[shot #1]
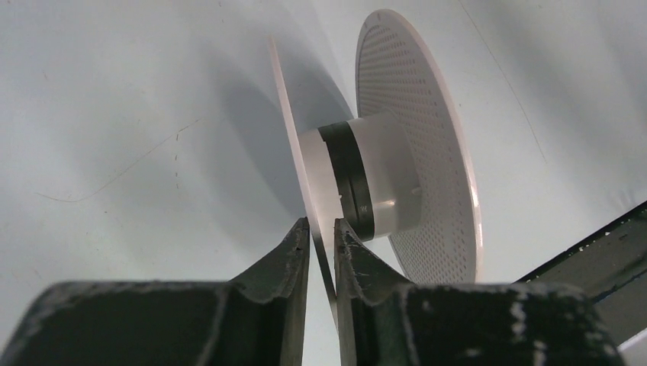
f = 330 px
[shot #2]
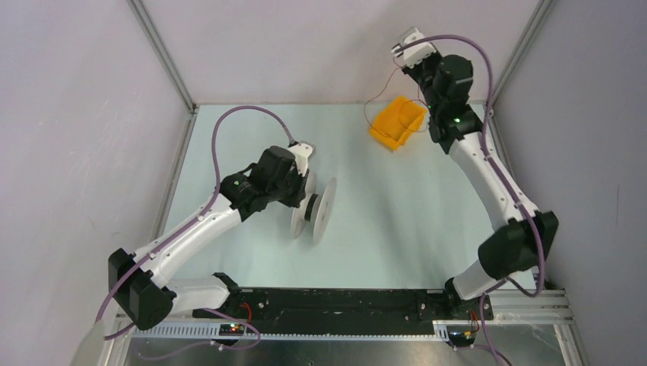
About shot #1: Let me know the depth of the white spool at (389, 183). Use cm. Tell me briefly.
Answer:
About 19 cm.
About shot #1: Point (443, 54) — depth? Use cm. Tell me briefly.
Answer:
32 cm, roughly.
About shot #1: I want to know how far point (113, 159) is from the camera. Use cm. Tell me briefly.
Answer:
Somewhere near 31 cm.
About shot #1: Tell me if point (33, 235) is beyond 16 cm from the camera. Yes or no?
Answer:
yes
